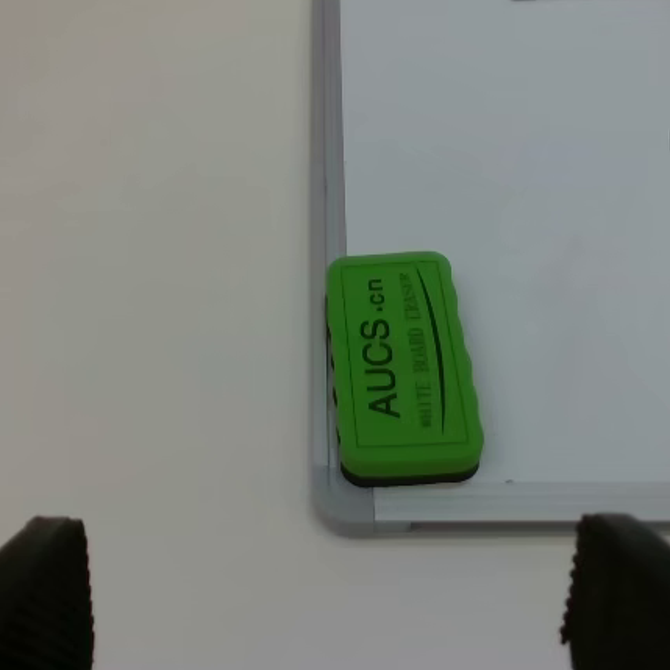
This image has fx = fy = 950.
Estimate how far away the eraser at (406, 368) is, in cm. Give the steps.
Physical size ≈ 5.8 cm
Endpoints: (332, 375), (471, 362)
Size in pixels = √((471 - 332)² + (375 - 362)²) = 140 px
Distance from the camera = focal length · physical size / size in pixels = 950 · 5.8 / 140 = 39.4 cm
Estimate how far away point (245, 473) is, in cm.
39.7
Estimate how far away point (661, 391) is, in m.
0.408
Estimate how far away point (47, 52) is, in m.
0.565
